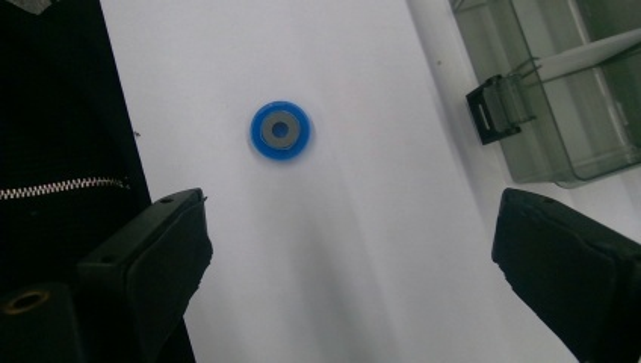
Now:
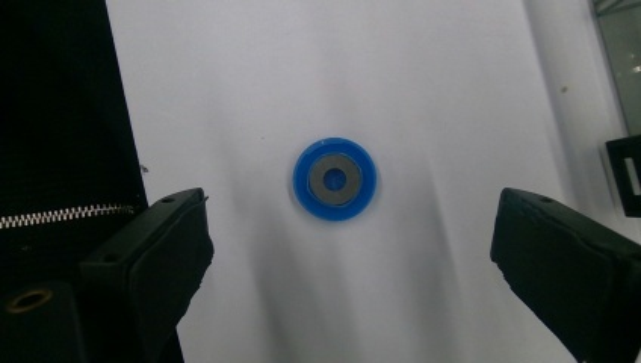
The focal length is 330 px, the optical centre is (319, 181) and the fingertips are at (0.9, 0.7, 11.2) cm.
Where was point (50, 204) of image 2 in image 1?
[50, 178]
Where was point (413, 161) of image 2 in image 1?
[337, 114]
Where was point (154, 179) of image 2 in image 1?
[146, 141]
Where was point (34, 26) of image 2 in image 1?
[32, 41]
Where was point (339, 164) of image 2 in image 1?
[283, 119]
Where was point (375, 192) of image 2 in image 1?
[311, 136]
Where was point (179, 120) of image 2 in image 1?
[163, 96]
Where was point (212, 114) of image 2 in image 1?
[188, 90]
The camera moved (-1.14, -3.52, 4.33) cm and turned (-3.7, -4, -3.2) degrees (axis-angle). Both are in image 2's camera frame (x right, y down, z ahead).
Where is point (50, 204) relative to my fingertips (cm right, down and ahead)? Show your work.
Match in image 1: (50, 178)
Lens distortion: small
Corrected for the turn = (50, 178) rotated by (3.7, 4, 3.2) degrees = (86, 144)
Parallax in y = 144 - 204 = -60 px
Pixels from centre = 144 - 181 = -37 px
Depth = (focal length × move down - pixels from centre × move ahead) / parallax = (330 × (-3.52) - (-37) × 4.33) / (-60) = (-1161.6 - (-160.21)) / (-60) = -1001.39 / (-60) = 16.7 cm
Right of the camera ≈ -13.8 cm
Down from the camera ≈ 1.2 cm
From the fingertips = (right, down, depth) - fingertips = (-13.8, 1.2, 16.7) - (0.9, 0.7, 11.2) = (-14.7, 0.5, 5.5) cm
Would the fingertips close on that exact spot? no
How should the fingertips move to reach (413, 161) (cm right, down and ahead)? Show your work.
Match in image 1: (337, 114)
Lens distortion: small
Corrected for the turn = (337, 114) rotated by (3.7, 4, 3.2) degrees = (365, 93)
Parallax in y = 93 - 161 = -68 px
Pixels from centre = 93 - 181 = -88 px
Depth = (focal length × move down - pixels from centre × move ahead) / parallax = (330 × (-3.52) - (-88) × 4.33) / (-68) = (-1161.6 - (-381.04)) / (-68) = -780.56 / (-68) = 11.5 cm
Right of the camera = (x - centre x) × depth / focal length = (413 - 319) × 11.5 / 330 = 3.3 cm
Down from the camera = (y - centre y) × depth / focal length = (161 - 181) × 11.5 / 330 = -0.7 cm
From the fingertips = (right, down, depth) - fingertips = (3.3, -0.7, 11.5) - (0.9, 0.7, 11.2) = (2.4, -1.4, 0.3) cm
Would the fingertips close on that exact spot? maybe
